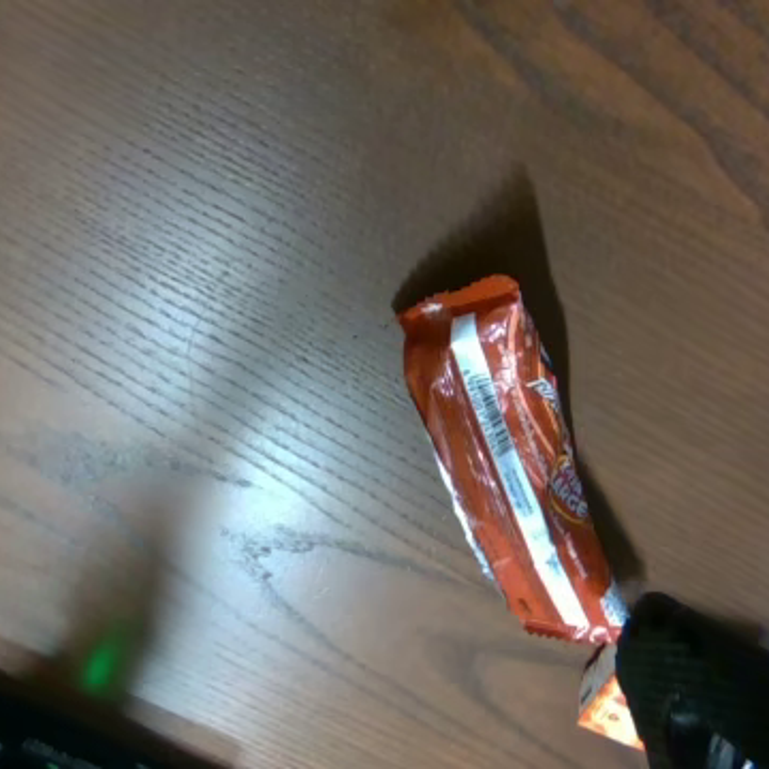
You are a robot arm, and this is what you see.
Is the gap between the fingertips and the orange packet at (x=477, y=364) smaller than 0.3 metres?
Yes.
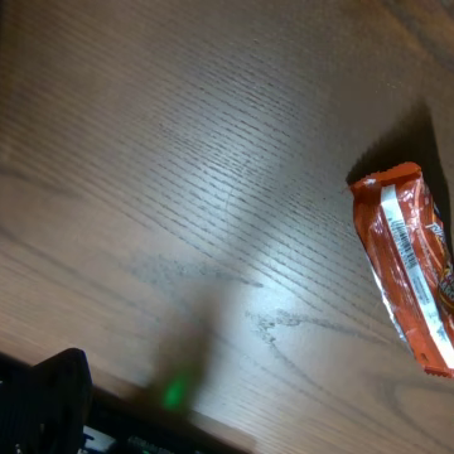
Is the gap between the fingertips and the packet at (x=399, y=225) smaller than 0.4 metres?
Yes.
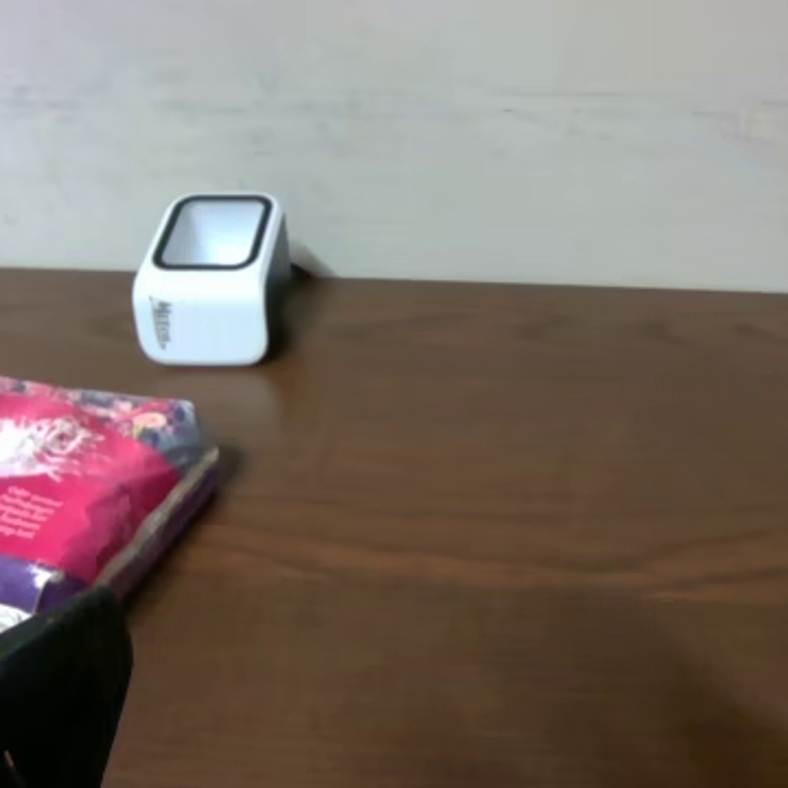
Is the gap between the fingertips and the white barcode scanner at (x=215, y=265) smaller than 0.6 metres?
Yes.
